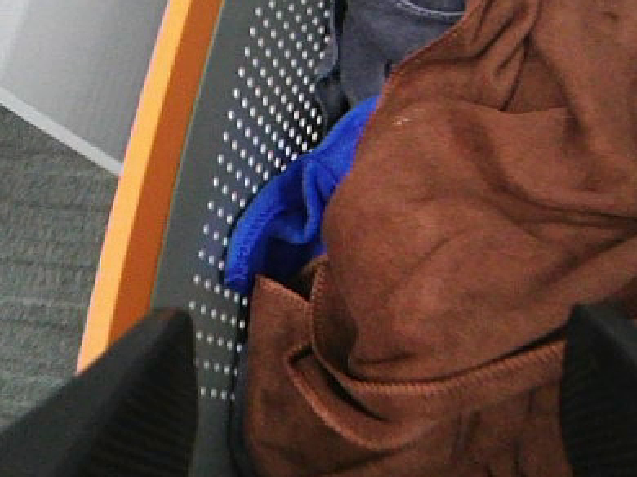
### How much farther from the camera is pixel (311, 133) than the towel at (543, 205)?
7.9 cm

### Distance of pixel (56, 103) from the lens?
51.0 cm

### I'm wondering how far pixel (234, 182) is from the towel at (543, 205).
13.4 cm

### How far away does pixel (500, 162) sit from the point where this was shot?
34.0 cm

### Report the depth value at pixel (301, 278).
36.4 cm

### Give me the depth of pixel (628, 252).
32.0 cm

